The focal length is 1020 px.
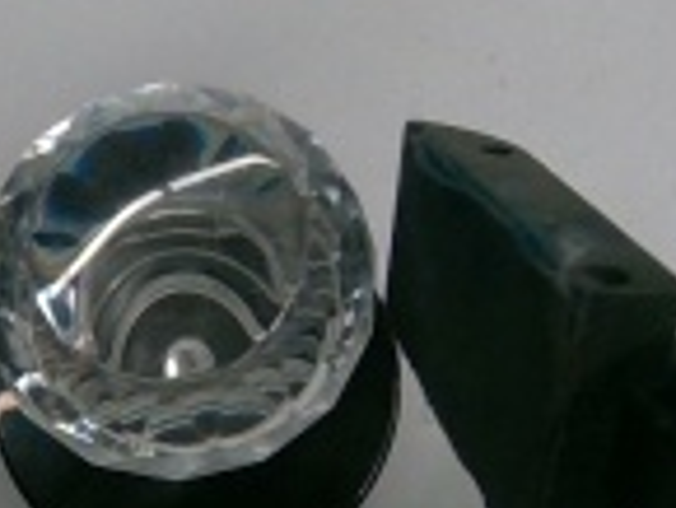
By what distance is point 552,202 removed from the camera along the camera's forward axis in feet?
0.319

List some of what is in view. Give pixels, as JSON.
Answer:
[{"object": "crystal-topped stamp", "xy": [179, 323]}]

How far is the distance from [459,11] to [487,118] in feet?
0.066

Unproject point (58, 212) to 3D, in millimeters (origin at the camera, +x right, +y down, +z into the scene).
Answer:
(-29, -4, 103)

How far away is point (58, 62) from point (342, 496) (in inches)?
3.35

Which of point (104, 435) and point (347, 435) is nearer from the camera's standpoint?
point (104, 435)

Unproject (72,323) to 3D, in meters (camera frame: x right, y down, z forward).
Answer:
(-0.027, 0.007, 0.101)

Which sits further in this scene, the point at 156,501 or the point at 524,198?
the point at 156,501

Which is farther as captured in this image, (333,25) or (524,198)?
(333,25)

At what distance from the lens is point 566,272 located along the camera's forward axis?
86 mm

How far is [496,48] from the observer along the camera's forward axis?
17.7 centimetres

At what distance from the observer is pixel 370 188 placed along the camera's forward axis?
166 millimetres

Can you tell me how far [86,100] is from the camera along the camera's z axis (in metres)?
0.164

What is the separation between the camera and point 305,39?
0.173m

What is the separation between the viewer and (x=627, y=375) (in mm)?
86

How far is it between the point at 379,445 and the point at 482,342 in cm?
4.9

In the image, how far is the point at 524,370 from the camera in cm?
9.1
